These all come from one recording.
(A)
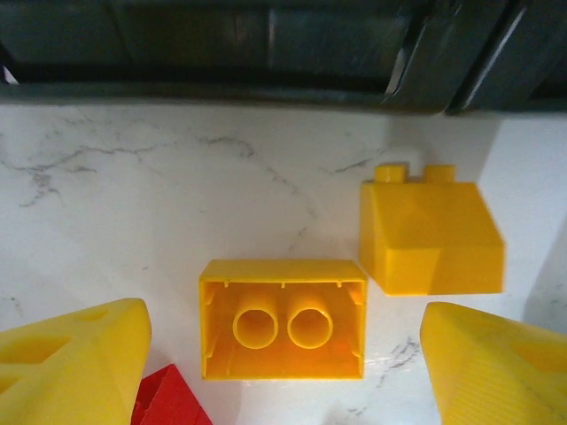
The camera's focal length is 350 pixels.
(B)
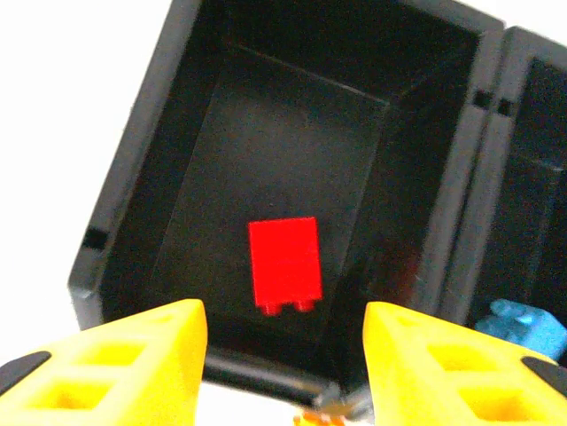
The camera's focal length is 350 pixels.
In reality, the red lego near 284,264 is 3.2 cm wide.
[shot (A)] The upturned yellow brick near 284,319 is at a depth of 10.5 cm.
